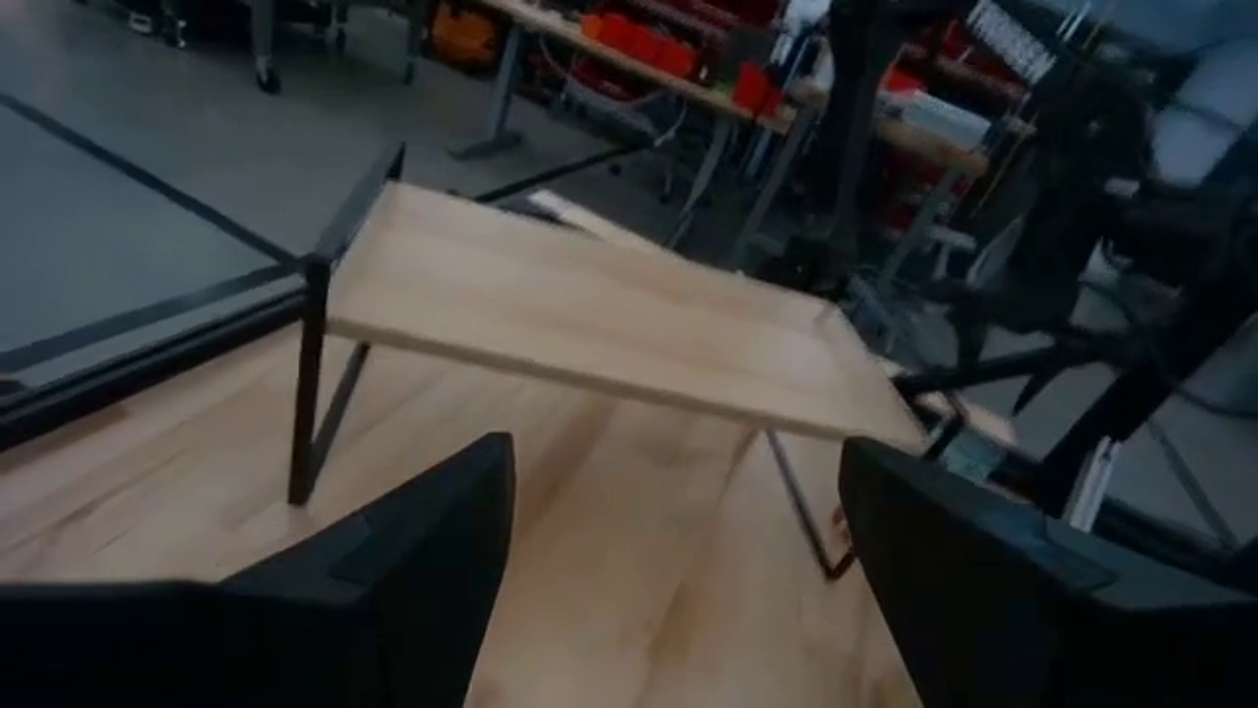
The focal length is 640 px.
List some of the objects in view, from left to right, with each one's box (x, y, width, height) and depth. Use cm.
1. red plastic bin: [625, 24, 37, 41], 323.4 cm
2. red plastic bin: [658, 37, 40, 42], 323.4 cm
3. red plastic bin: [731, 63, 40, 49], 307.2 cm

